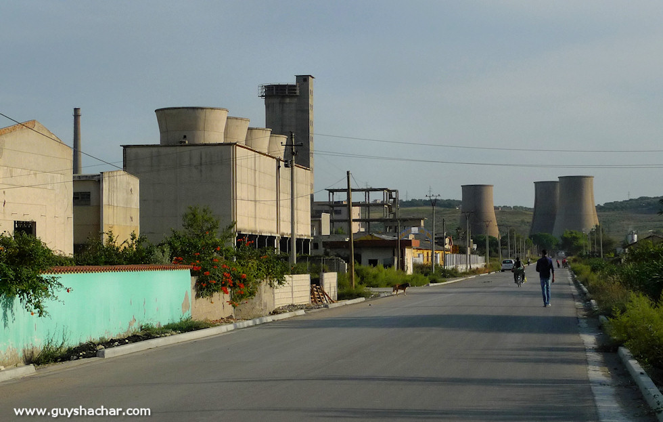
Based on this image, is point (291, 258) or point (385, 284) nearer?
point (291, 258)

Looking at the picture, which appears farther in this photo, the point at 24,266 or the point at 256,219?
the point at 256,219

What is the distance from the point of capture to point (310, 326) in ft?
65.1

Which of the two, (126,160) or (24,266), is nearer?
(24,266)

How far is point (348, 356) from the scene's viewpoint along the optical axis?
12.8 m

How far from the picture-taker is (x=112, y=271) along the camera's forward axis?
653 inches

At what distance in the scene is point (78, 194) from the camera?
5019cm

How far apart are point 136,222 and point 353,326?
37256 mm

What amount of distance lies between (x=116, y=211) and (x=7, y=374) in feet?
133

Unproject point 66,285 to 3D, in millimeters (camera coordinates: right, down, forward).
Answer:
(-5275, 1482, 14609)

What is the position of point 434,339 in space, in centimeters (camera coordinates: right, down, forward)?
(218, 272, 1553)

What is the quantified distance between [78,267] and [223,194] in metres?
41.0

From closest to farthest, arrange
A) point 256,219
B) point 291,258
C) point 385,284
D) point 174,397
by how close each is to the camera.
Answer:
point 174,397 → point 291,258 → point 385,284 → point 256,219

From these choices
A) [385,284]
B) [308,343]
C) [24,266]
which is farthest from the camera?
[385,284]

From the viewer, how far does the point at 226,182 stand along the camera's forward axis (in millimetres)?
55875

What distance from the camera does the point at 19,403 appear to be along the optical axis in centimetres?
905

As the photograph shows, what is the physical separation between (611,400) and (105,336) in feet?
35.6

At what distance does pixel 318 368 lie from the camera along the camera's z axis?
37.5ft

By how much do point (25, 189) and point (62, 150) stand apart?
4.98m

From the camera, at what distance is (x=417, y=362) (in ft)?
39.5

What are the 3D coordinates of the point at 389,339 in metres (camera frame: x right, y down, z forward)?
(1.24, 2.74, 15.74)

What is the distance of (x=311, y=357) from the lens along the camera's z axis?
12844 millimetres

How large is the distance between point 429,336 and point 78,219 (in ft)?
129
